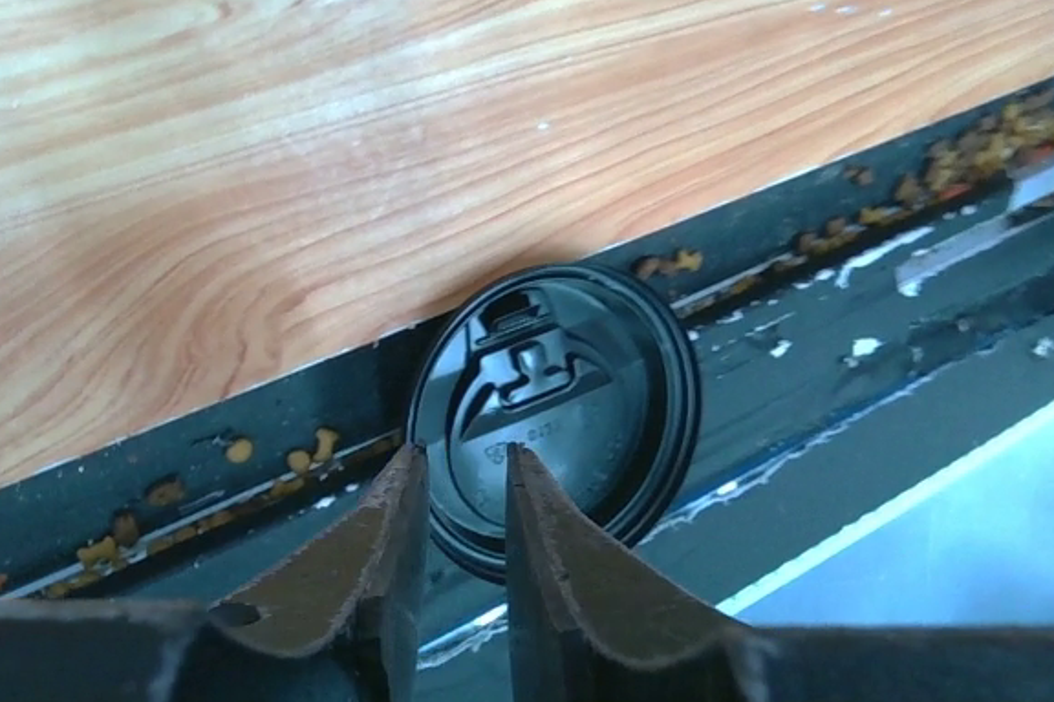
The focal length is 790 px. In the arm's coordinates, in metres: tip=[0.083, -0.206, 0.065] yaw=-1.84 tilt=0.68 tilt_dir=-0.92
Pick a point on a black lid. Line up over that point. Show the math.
Black lid: at (559, 373)
Spot straight below the gripper: (342, 341)
Error right in the image ≈ 0.057 m
Error up in the image ≈ -0.011 m
Image right, in the arm's axes = (cos(yaw), sin(yaw)) = (cos(-1.84), sin(-1.84)) = (-0.266, -0.964)
Image up, in the arm's axes = (-sin(yaw), cos(yaw)) = (0.964, -0.266)
Move = error right × image right + error up × image up = 0.057 × (-0.266, -0.964) + (-0.011) × (0.964, -0.266) = (-0.026, -0.052) m
Goal = tip + move = (0.083, -0.206) + (-0.026, -0.052) = (0.057, -0.258) m
Length of the move = √((-0.026)² + (-0.052)²) = 0.058 m
Lined up before the move (within 0.02 m)? 0.058 ≥ 0.02, so no
